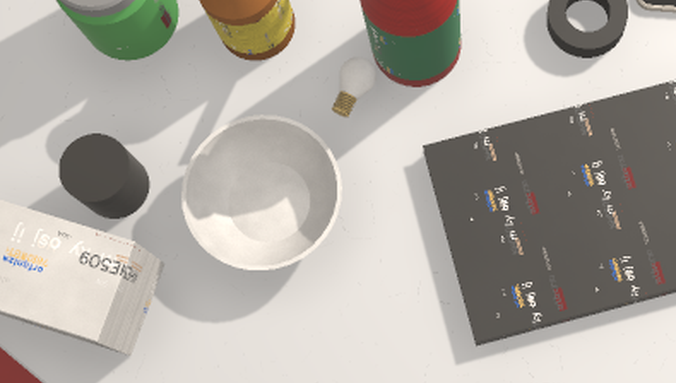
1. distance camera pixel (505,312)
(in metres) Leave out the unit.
0.838
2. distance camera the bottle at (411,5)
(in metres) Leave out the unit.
0.775
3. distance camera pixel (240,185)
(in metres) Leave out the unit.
0.892
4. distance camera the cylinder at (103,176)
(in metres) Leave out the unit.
0.854
